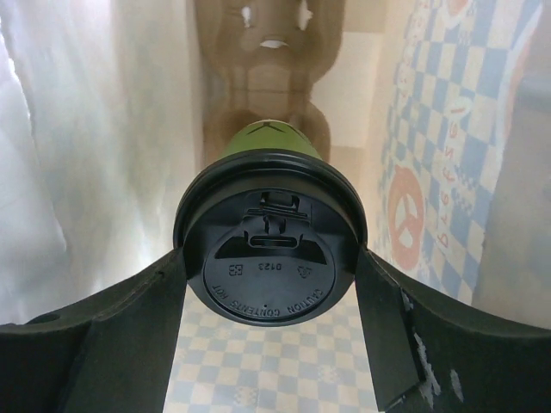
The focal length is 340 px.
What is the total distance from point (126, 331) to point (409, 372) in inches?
2.84

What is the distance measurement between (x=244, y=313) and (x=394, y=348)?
8.0 centimetres

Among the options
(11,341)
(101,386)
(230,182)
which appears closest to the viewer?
(11,341)

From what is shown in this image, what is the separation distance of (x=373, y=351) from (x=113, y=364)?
84 mm

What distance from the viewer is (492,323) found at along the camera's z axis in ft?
0.225

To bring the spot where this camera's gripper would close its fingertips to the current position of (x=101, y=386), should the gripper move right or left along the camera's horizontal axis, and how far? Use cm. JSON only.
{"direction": "left", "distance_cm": 3.6}

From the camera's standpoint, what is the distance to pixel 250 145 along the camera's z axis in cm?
16.6

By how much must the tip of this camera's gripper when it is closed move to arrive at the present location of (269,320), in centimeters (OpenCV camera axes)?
(-0.1, 3.4, 1.2)

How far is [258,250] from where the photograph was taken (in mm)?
140

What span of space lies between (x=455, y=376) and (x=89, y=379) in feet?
0.236

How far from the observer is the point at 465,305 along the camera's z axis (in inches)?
3.27

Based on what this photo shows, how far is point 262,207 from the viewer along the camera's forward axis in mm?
129

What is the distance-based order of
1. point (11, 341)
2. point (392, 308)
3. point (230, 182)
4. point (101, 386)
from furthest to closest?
point (230, 182)
point (392, 308)
point (101, 386)
point (11, 341)

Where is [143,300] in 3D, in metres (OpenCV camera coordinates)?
(-0.037, 0.025, 0.093)

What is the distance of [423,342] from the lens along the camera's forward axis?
78 millimetres

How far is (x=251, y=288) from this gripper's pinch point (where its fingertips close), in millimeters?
18

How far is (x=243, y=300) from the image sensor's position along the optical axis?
0.506 ft

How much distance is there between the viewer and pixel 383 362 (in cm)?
10.7

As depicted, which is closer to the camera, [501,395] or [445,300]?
[501,395]

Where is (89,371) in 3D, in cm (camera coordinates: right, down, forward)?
(-3.7, 3.2, 6.7)

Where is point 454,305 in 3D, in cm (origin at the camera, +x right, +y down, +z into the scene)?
(4.4, 2.4, 8.4)

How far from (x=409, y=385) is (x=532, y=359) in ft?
0.148

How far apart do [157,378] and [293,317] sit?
0.070 meters

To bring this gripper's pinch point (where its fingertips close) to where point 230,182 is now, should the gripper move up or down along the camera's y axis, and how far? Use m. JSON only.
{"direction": "up", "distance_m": 0.030}

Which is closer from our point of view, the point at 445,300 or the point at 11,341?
the point at 11,341

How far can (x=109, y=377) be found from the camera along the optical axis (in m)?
0.075

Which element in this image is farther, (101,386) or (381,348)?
(381,348)
